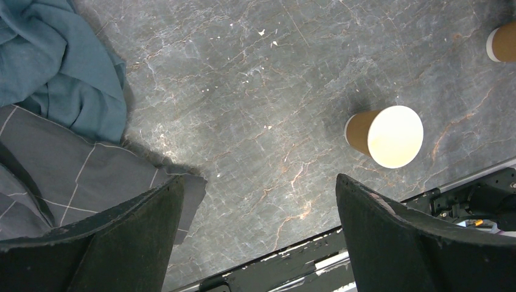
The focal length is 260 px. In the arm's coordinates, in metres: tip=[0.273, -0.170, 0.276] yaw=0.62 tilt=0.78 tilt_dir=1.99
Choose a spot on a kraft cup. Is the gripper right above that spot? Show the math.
Kraft cup: at (384, 132)
Spot straight below the gripper: (227, 139)
Gap right in the image ≈ 0.209 m
Gap up in the image ≈ 0.012 m
Image right, in the arm's axes = (cos(yaw), sin(yaw)) = (cos(0.62), sin(0.62)) = (0.814, 0.581)
Image up, in the arm's axes = (-sin(yaw), cos(yaw)) = (-0.581, 0.814)
Move = gap right × image right + gap up × image up = 0.209 × (0.814, 0.581) + 0.012 × (-0.581, 0.814) = (0.163, 0.131) m
Target = tip + move = (0.273, -0.170) + (0.163, 0.131) = (0.436, -0.039) m
Distance to move = √(0.163² + 0.131²) = 0.209 m
Lined up (within 0.02 m)? 0.209 ≥ 0.02, so no
